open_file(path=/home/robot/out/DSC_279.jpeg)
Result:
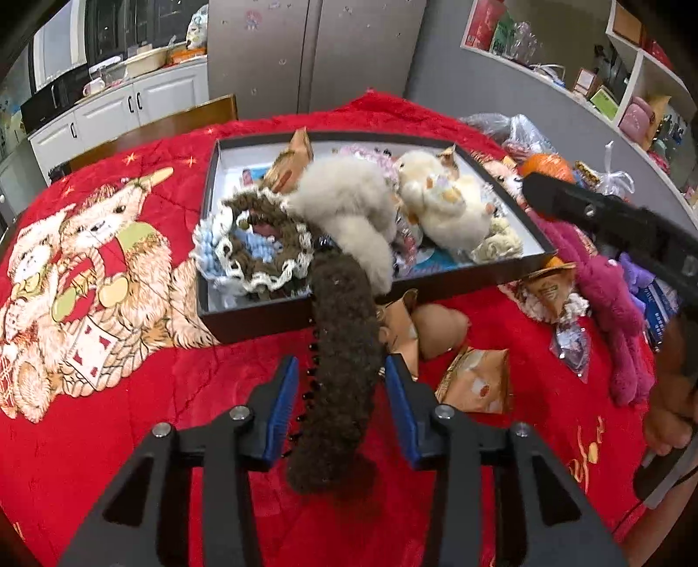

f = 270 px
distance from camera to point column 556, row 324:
19.9 cm.
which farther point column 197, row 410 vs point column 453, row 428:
Point column 197, row 410.
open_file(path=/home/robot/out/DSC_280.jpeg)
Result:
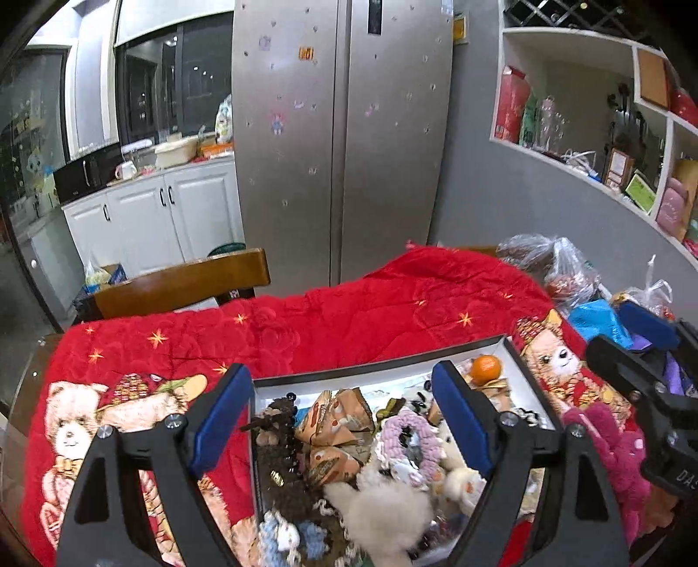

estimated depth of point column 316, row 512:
15.6 cm.
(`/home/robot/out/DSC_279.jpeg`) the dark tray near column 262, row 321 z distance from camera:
14.5 cm.
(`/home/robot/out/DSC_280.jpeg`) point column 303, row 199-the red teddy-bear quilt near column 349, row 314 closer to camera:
The red teddy-bear quilt near column 349, row 314.
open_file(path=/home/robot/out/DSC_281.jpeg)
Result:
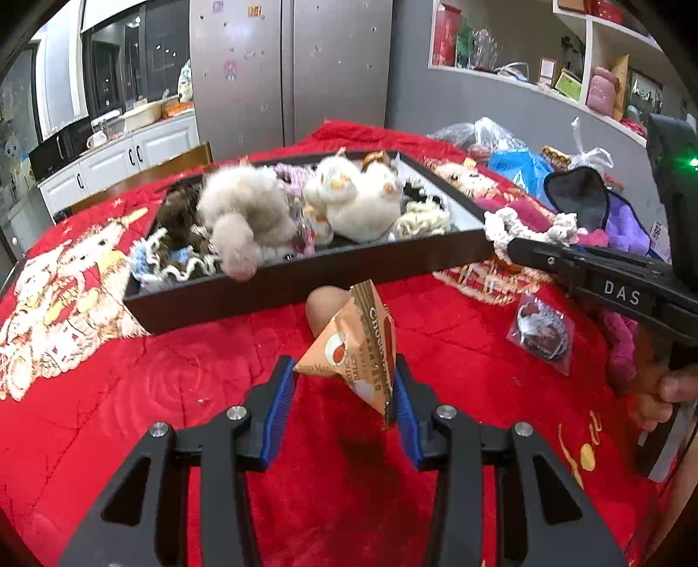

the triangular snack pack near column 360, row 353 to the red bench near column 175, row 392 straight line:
12.4 cm.
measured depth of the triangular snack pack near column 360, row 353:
9.1 cm.
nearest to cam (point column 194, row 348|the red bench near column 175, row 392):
The red bench near column 175, row 392.
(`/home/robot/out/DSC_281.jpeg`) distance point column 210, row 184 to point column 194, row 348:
11.1 cm.
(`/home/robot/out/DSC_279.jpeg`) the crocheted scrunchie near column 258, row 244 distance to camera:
14.8 cm.
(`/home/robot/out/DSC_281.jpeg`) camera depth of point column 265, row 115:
94.5 cm.
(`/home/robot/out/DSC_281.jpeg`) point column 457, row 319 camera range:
18.0 cm.
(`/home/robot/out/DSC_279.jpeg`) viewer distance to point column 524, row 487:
4.2 cm.
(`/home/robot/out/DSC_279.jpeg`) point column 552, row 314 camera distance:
18.8 cm.
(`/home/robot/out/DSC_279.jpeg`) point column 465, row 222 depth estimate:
16.9 cm.
